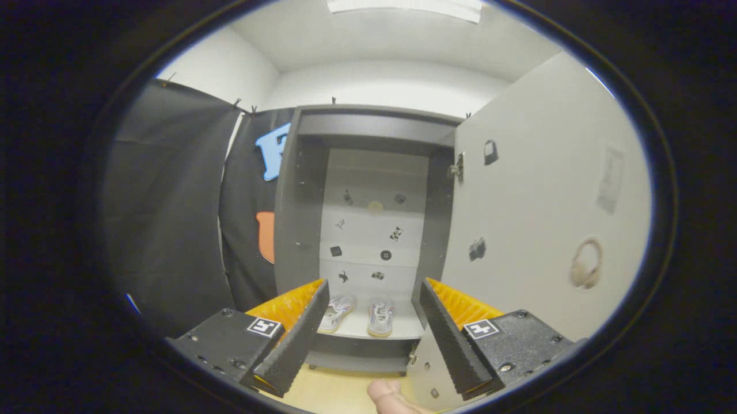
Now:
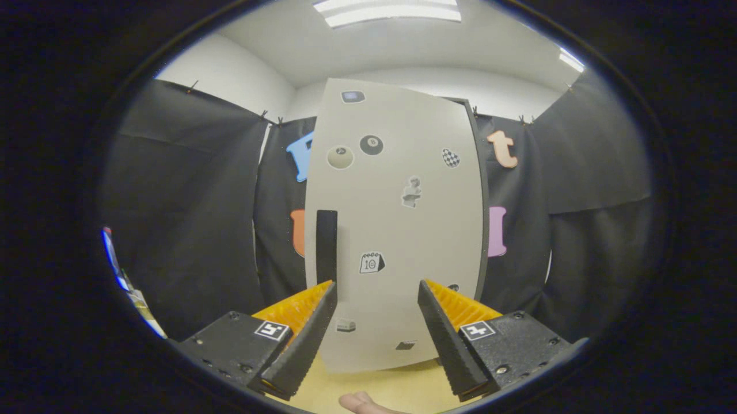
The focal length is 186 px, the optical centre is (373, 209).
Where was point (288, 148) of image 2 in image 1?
[257, 142]
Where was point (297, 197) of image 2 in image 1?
[264, 197]
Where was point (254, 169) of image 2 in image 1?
[221, 165]
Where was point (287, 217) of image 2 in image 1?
[253, 219]
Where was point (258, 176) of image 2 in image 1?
[225, 173]
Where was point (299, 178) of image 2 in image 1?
[267, 176]
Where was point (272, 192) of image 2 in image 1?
[238, 191]
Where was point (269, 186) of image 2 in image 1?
[235, 184]
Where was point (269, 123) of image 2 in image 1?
[242, 112]
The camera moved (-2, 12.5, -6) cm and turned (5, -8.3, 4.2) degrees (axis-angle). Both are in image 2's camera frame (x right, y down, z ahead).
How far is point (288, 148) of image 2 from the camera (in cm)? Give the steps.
Match in image 1: (257, 142)
Lens distortion: too large to triangulate
Depth by eye ≈ 98.1 cm
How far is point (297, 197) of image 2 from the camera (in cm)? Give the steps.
Match in image 1: (264, 197)
Lens distortion: too large to triangulate
Depth by eye ≈ 93.1 cm
